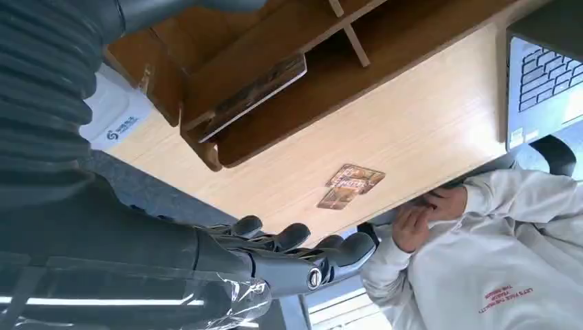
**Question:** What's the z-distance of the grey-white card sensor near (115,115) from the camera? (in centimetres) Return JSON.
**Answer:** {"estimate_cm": 25.4}

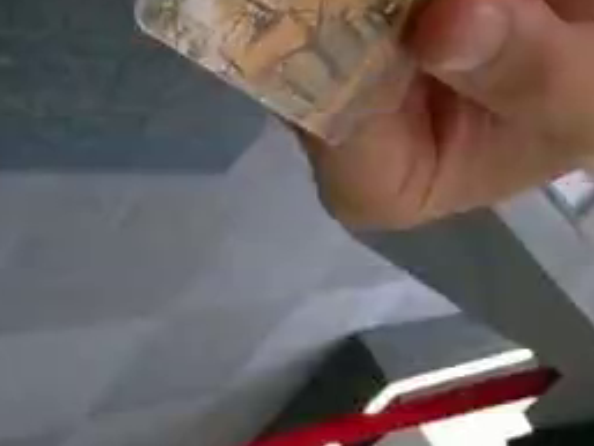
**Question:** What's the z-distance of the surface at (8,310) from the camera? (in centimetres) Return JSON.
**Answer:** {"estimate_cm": 223.3}

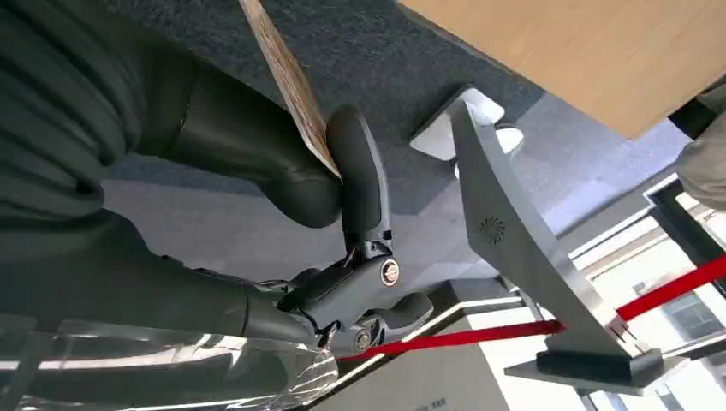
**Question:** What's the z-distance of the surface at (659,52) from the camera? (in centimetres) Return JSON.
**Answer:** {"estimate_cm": 34.8}

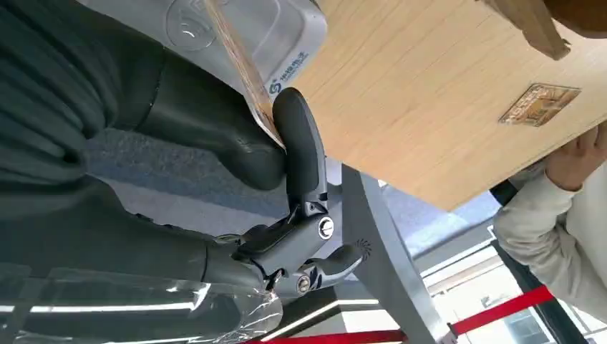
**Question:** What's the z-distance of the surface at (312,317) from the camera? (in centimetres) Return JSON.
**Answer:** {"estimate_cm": 338.4}

